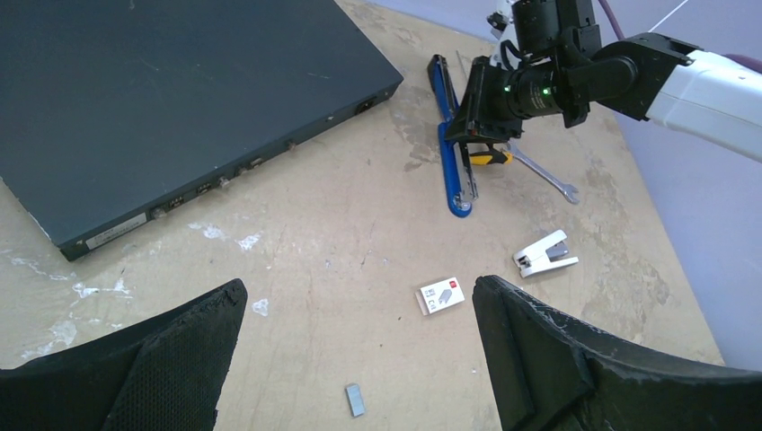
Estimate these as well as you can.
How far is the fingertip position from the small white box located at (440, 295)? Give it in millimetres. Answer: 321 mm.
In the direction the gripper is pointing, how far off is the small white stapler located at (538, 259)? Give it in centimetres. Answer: 23.6 cm.
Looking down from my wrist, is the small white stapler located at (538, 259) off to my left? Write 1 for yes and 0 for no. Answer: 0
